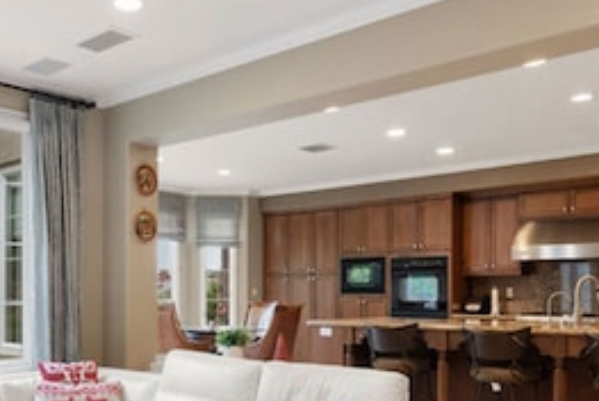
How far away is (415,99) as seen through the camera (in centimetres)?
563

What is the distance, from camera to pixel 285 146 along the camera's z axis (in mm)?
7212

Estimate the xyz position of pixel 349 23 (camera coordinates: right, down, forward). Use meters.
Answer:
(0.24, -0.95, 4.06)

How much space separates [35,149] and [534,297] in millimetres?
6136

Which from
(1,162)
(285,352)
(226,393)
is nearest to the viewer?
(226,393)

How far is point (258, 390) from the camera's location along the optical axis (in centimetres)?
378

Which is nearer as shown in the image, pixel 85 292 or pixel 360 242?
pixel 85 292

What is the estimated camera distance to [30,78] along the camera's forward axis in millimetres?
4879

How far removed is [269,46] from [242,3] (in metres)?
0.59

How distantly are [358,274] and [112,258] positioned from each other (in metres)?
4.72

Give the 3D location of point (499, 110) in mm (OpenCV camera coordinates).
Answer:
(1571, -687, 6094)

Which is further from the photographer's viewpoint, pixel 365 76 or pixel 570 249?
pixel 570 249

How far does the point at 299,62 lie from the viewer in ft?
14.1

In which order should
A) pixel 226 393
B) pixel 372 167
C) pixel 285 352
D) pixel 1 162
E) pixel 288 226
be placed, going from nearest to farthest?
pixel 226 393 < pixel 1 162 < pixel 285 352 < pixel 372 167 < pixel 288 226

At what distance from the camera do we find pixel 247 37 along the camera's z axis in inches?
171

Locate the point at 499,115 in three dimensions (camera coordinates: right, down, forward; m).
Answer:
(1.61, -0.67, 6.24)

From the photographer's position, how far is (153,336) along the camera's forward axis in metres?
5.31

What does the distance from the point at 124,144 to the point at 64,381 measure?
2021 millimetres

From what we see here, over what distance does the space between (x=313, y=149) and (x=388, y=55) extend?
347 centimetres

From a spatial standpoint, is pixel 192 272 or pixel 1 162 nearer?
pixel 1 162

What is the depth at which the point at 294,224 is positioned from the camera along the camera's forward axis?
10.1m

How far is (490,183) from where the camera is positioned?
8443 mm

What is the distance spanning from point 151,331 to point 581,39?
3.50m
